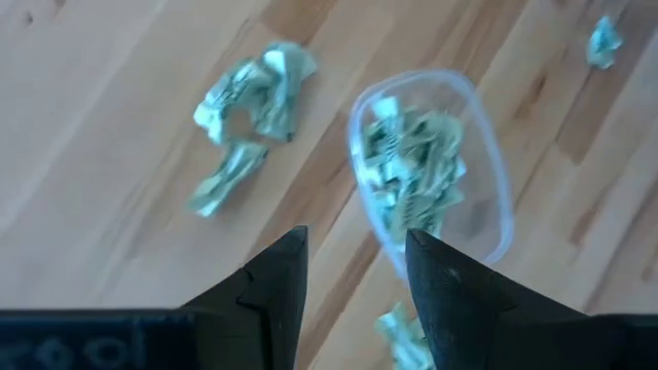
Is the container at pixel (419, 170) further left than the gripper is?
no
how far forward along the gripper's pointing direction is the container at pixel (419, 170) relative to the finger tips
That'd be 126 mm.
